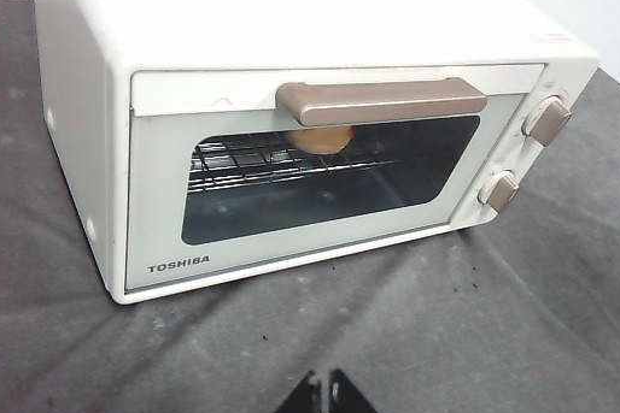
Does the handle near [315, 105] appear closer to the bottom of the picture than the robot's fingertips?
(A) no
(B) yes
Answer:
(A) no
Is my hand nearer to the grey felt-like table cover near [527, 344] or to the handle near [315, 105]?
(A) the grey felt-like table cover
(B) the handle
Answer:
(B) the handle
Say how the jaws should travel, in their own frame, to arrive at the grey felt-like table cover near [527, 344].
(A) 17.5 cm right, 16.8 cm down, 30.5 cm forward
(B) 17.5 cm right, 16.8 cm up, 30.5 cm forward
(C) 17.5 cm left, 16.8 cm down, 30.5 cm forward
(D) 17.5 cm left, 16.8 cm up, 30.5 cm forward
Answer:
(A) 17.5 cm right, 16.8 cm down, 30.5 cm forward
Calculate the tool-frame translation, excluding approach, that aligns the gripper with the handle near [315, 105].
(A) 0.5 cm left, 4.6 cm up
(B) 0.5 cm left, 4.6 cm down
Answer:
(A) 0.5 cm left, 4.6 cm up
